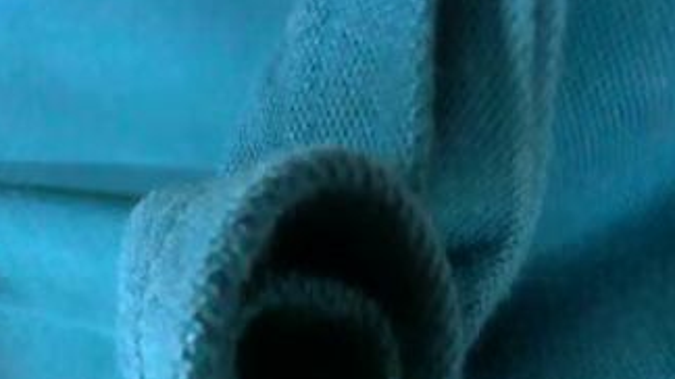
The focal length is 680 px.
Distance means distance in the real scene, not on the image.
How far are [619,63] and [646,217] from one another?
0.108 feet

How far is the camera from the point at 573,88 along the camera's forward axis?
5.40 inches

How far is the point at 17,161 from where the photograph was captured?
211 millimetres

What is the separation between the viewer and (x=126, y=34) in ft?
0.594

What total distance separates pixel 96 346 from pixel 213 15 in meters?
0.120

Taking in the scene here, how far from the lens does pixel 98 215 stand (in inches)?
7.94

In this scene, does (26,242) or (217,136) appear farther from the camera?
(26,242)

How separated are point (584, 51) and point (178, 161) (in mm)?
109

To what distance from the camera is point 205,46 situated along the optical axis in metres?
0.173

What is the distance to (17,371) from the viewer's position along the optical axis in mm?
245

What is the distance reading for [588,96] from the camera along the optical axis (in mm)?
137

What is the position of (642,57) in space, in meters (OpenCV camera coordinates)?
(0.060, -0.026, 0.135)

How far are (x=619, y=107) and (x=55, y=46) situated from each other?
0.151 m

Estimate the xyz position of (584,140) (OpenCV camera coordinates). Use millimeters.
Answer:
(50, -10, 140)

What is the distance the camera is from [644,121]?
0.138 meters

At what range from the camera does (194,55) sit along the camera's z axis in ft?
0.572

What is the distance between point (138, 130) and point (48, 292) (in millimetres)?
67

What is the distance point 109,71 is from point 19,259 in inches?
2.84

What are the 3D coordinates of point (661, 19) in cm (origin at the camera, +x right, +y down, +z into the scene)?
(6.3, -3.3, 13.4)
